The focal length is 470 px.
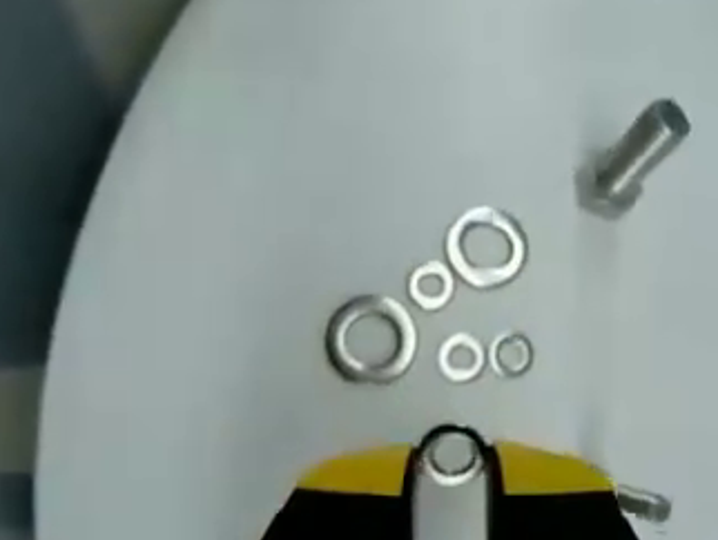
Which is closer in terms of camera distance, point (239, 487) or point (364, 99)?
point (239, 487)

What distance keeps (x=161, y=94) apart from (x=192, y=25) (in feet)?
0.168

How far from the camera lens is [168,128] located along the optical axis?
0.222 metres

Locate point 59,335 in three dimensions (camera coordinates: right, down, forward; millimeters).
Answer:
(-147, 34, 197)

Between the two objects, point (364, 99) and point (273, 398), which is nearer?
point (273, 398)

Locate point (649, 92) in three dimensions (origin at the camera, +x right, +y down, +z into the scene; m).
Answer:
(0.158, -0.098, 0.213)

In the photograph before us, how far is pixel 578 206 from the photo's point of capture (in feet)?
0.645

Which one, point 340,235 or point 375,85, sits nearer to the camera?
point 340,235

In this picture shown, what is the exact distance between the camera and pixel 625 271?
0.187 meters

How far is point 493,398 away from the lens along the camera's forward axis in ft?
0.582

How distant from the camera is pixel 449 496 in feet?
0.552

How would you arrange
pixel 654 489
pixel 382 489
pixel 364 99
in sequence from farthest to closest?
pixel 364 99, pixel 654 489, pixel 382 489

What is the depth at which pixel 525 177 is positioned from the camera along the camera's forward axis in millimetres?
202

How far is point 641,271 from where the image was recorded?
0.187 metres

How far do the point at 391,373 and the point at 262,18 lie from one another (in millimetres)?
202

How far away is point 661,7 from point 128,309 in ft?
1.178

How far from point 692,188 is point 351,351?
0.187 meters

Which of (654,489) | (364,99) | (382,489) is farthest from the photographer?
(364,99)

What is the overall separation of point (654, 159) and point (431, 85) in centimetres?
11.3

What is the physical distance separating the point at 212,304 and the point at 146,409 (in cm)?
5.6

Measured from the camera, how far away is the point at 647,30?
0.226m

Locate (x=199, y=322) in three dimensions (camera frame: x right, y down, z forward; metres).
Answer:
(-0.068, 0.023, 0.194)

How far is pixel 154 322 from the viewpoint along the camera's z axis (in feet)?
0.640
